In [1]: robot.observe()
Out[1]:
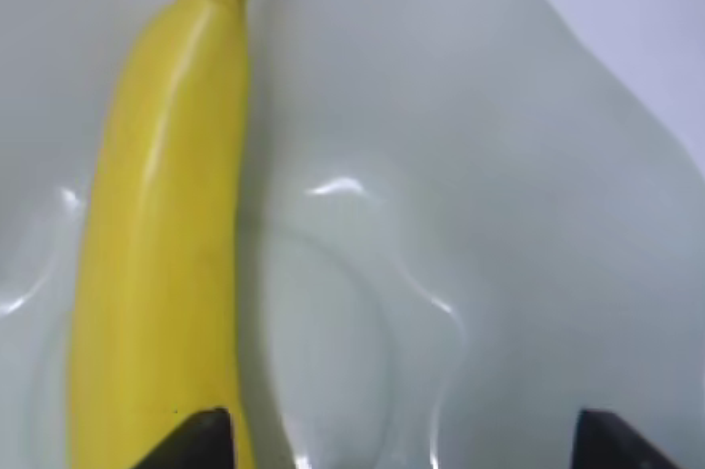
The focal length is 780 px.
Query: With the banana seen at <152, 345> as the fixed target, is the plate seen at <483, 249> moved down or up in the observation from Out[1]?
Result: down
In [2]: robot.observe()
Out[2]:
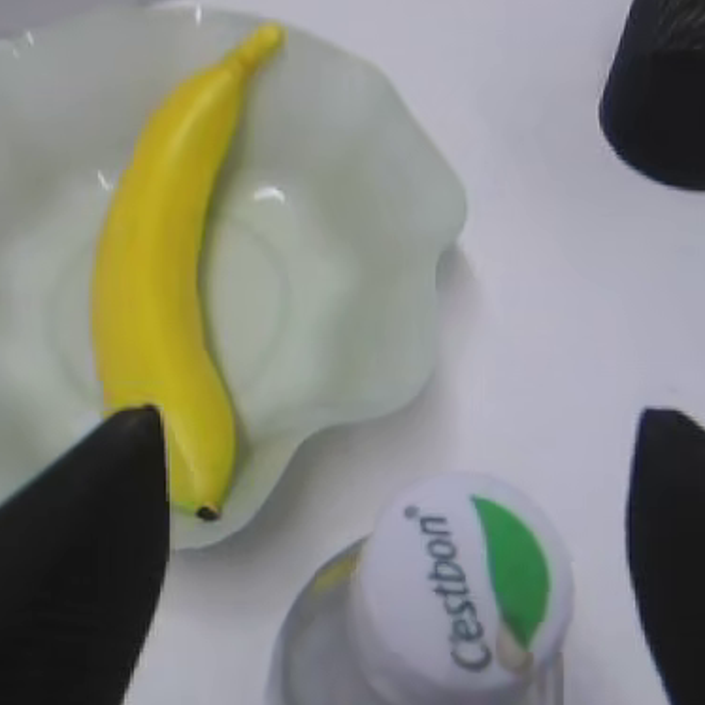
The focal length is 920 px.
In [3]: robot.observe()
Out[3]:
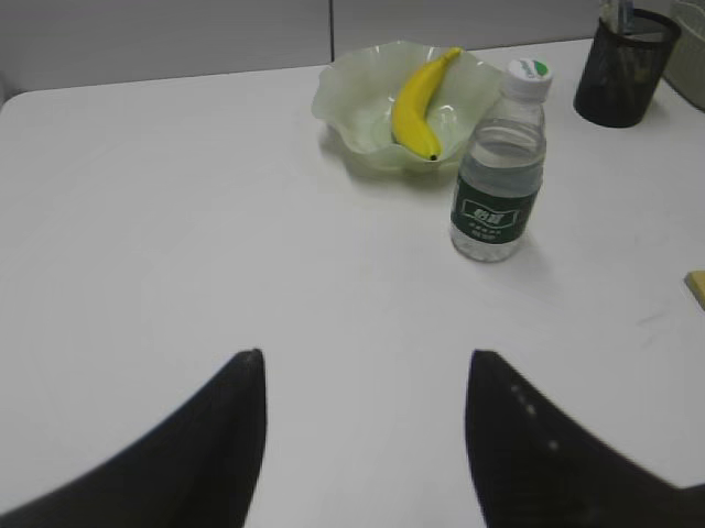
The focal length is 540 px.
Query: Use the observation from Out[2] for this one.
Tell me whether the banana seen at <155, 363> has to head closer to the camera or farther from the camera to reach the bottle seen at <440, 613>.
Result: closer
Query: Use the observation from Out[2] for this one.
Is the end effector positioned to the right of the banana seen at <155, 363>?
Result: yes
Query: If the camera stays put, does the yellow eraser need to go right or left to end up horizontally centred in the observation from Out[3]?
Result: left
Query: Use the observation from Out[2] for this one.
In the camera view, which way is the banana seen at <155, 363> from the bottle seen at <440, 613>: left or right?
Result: left
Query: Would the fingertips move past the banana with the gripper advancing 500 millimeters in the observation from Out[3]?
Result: yes
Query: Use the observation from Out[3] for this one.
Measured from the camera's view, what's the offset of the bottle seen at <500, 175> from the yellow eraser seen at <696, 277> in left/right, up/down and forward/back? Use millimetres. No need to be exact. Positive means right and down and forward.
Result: [-172, -78, -46]
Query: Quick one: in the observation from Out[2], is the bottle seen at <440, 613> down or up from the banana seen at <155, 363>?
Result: down
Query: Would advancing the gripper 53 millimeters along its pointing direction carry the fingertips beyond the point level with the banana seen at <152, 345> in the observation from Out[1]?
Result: yes
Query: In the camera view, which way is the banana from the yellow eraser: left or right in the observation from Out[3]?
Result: left
